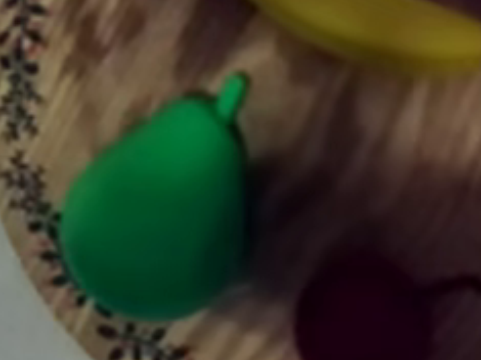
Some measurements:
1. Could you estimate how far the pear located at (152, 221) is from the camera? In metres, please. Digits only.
0.269
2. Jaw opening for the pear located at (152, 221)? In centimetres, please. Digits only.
6.3
